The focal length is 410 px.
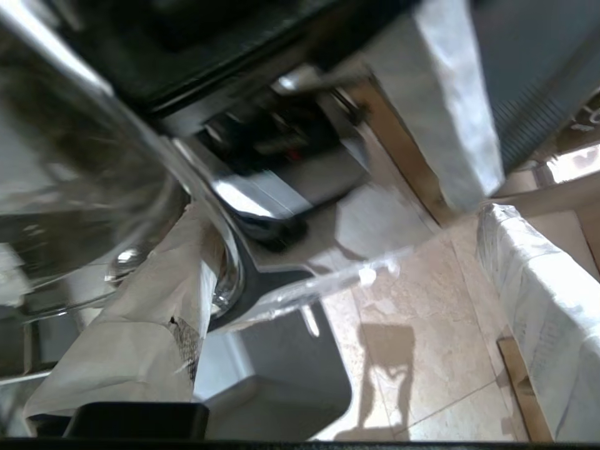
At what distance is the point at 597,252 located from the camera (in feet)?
3.993

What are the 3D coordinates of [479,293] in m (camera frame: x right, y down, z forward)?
(0.445, 0.171, 0.982)

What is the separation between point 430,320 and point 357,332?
19.7 centimetres

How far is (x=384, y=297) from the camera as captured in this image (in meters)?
0.855

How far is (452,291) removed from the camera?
944mm

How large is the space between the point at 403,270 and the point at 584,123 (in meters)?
0.523

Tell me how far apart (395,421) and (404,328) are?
0.184m

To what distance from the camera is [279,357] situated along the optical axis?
58.8cm

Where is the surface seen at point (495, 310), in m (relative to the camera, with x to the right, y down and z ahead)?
(0.488, 0.216, 0.985)

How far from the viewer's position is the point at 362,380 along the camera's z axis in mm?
775

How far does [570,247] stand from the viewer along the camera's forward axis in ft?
3.948

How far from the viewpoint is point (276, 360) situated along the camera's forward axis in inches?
23.59

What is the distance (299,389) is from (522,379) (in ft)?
2.010

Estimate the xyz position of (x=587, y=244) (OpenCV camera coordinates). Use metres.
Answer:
(0.920, 0.061, 1.244)

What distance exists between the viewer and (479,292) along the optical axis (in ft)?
3.227

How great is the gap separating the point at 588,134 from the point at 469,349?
601mm

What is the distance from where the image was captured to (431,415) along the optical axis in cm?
81.6

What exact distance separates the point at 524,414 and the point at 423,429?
11.74 inches
